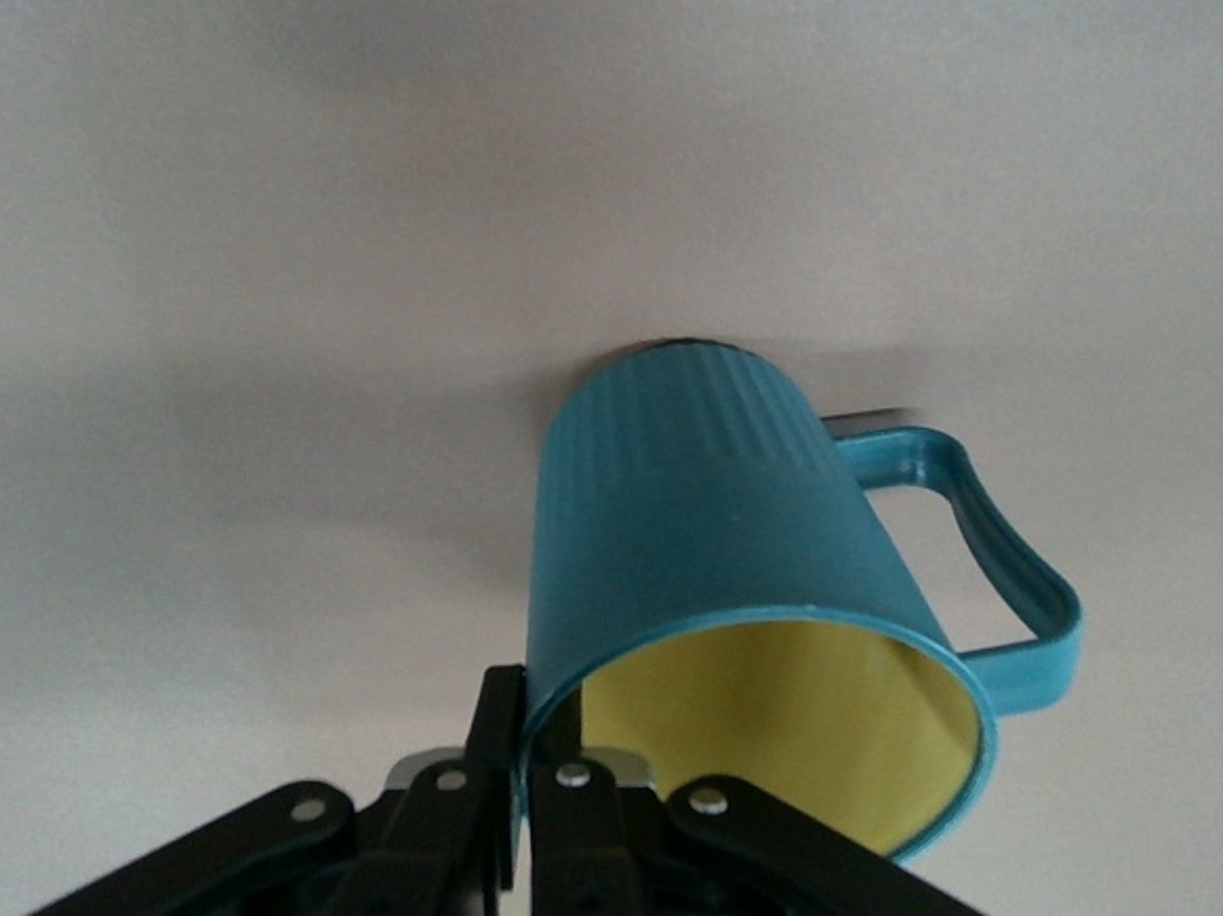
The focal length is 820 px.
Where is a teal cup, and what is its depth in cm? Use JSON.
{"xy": [733, 620], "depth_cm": 12.4}
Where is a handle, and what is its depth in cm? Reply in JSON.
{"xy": [1028, 674], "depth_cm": 14.7}
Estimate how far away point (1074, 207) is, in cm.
18.0
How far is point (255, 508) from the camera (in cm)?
22.7
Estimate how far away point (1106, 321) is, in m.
0.19
